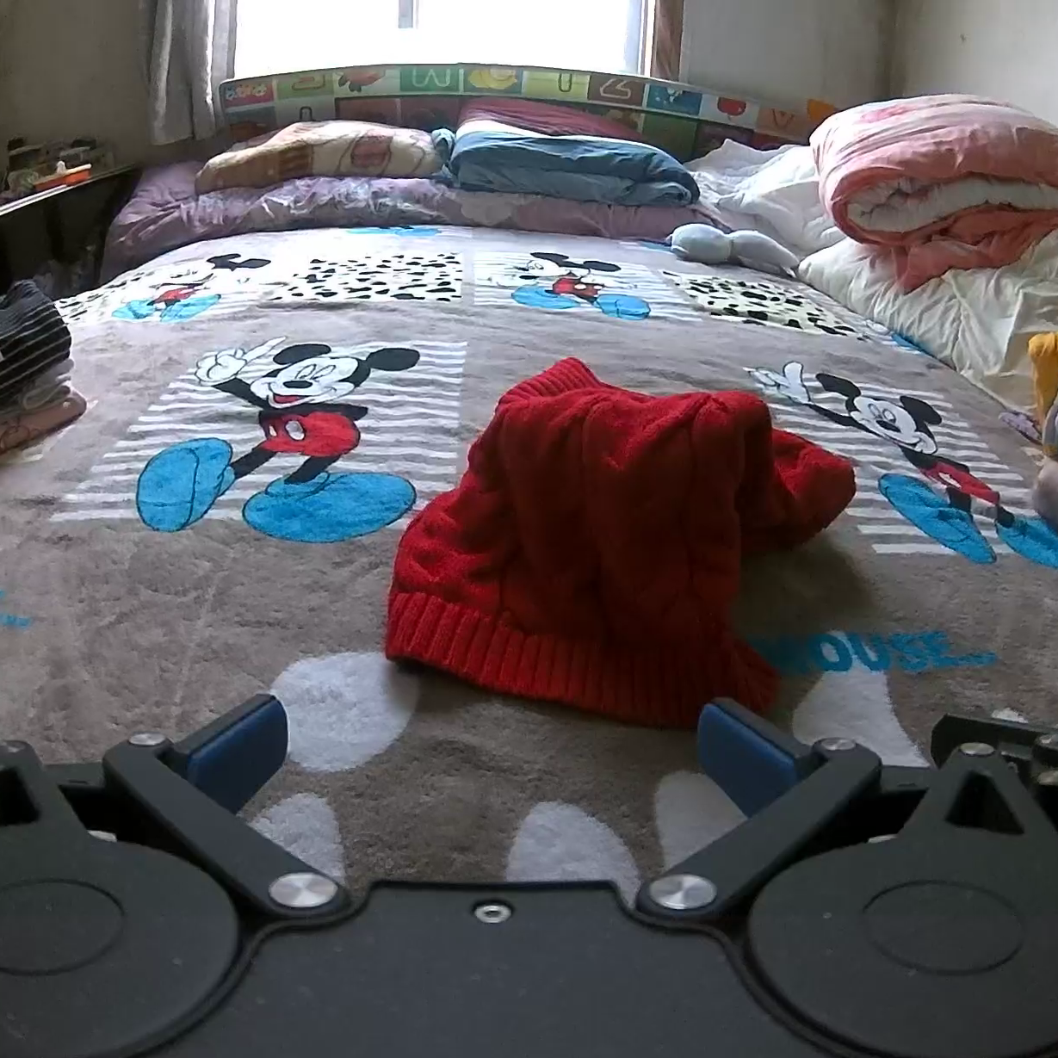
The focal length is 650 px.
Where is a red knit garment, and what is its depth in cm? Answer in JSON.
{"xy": [574, 572], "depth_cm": 32.8}
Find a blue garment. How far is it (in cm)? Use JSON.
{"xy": [588, 169], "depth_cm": 121.2}
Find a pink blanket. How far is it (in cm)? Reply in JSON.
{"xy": [894, 153], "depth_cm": 75.2}
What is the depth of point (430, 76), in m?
1.378
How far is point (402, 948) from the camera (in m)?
0.052
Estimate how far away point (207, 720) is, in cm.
27.5
